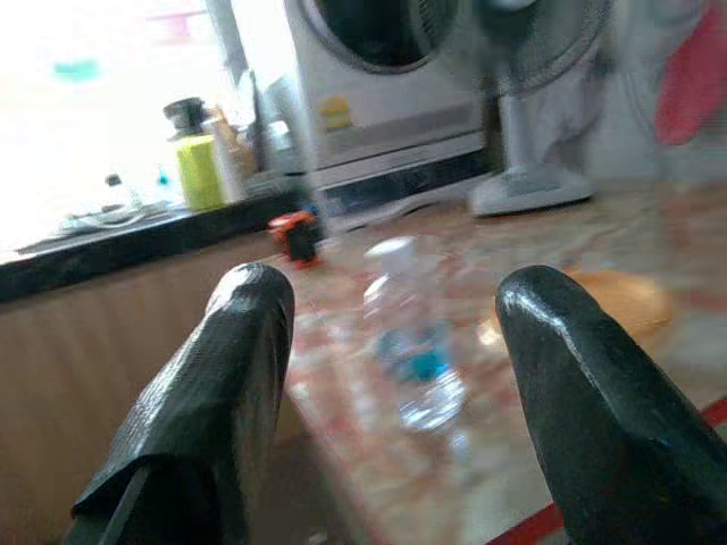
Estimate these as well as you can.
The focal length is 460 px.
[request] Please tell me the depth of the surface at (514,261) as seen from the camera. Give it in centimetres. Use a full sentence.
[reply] From where the picture was taken, the surface at (514,261) is about 63.0 centimetres away.
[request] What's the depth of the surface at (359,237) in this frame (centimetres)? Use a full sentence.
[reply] Looking through the camera, the surface at (359,237) is about 98.4 centimetres away.
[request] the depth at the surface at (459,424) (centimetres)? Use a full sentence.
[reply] The distance between the lens and the surface at (459,424) is 33.1 centimetres.
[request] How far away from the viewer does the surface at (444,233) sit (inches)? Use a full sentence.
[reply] Seen from the camera, the surface at (444,233) lies at a depth of 34.0 inches.
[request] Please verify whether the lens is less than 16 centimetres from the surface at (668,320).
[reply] No
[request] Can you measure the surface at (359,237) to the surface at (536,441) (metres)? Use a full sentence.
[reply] The segment joining the surface at (359,237) and the surface at (536,441) has a length of 0.903 metres.
